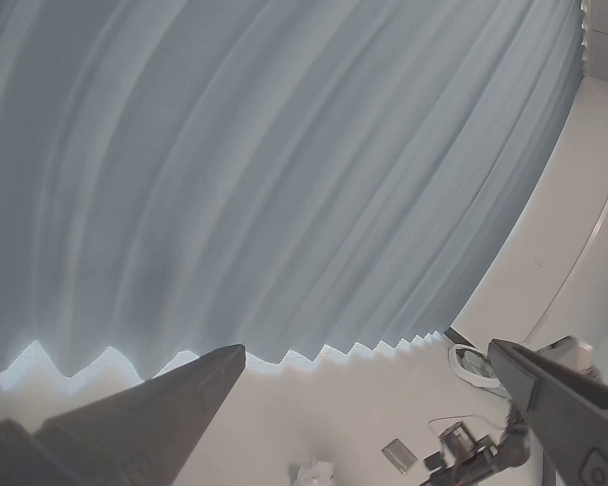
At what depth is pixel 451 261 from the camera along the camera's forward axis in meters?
1.161

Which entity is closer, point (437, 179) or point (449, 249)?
point (437, 179)

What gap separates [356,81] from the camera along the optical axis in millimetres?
498

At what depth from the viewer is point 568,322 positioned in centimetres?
125.9

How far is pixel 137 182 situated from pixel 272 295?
0.482 meters

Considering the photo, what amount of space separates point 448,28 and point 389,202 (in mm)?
535

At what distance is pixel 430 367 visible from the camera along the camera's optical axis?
1389 mm

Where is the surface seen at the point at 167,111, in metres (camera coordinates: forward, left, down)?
(0.374, 0.225, -0.201)

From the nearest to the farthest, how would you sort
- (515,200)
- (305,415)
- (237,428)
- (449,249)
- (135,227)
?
(135,227), (237,428), (305,415), (449,249), (515,200)

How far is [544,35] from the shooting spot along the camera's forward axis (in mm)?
639

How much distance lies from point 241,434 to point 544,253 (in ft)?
7.062

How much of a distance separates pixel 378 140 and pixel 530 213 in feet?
5.814

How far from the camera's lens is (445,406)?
1081mm

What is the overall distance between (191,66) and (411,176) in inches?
25.19

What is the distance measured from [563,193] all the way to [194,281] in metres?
2.334

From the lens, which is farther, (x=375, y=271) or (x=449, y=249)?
(x=449, y=249)

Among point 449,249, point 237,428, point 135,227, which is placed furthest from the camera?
point 449,249

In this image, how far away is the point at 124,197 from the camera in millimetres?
403

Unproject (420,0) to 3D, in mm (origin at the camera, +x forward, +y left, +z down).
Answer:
(424, -247, -581)

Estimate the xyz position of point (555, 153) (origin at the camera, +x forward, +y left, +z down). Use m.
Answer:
(1.361, -1.923, -0.682)

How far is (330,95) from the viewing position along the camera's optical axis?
50.8cm

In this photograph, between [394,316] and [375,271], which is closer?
[375,271]

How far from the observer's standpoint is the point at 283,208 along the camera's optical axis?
58.0 cm
